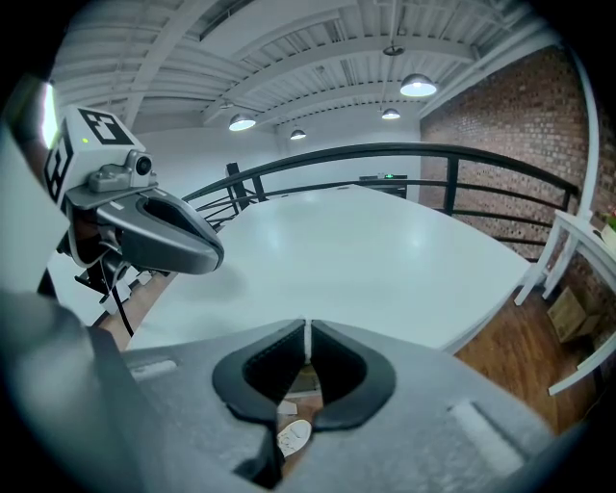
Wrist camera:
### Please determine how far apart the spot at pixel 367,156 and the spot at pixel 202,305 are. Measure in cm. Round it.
~100 cm.

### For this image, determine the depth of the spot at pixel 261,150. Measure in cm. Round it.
~450 cm.

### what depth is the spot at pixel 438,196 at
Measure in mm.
~3393 mm.

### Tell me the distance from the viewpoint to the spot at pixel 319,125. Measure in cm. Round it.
~446 cm.

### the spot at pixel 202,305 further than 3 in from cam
Yes.

